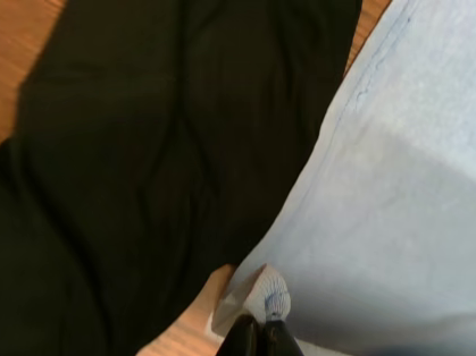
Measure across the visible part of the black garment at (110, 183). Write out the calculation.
Physical size ≈ 15.1 cm
Edges: (18, 102), (210, 271)
Size in the image = sqrt((210 - 18)^2 + (271 - 102)^2) = 256 px
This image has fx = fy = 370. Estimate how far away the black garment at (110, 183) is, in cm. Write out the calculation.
Depth = focal length * physical size / size in the image = 370 * 15.1 / 256 = 21.8 cm
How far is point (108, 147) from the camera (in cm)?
21.6
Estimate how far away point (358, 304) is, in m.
0.247
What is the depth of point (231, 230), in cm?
22.9
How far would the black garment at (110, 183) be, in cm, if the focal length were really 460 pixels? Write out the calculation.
Depth = focal length * physical size / size in the image = 460 * 15.1 / 256 = 27.1 cm
